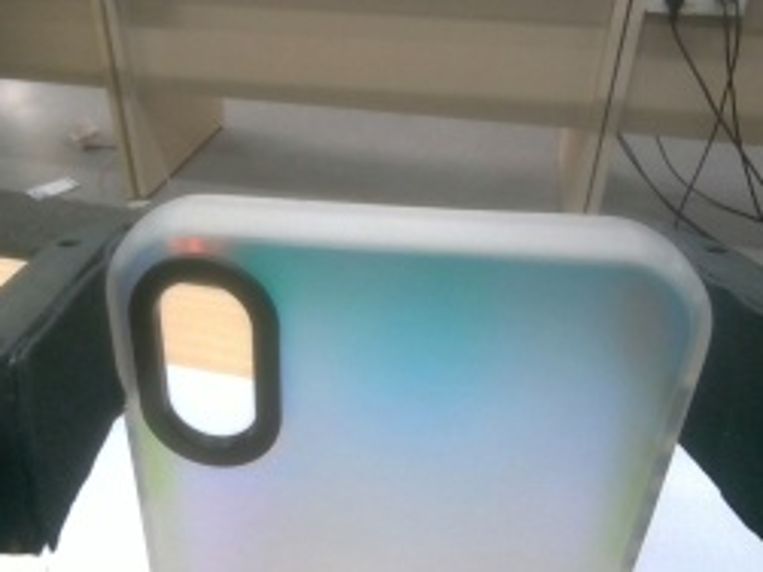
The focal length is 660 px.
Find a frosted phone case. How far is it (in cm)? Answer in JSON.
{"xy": [481, 342], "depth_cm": 7.8}
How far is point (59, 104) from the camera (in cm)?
255.3
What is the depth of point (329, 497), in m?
0.09
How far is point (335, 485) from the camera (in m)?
0.09
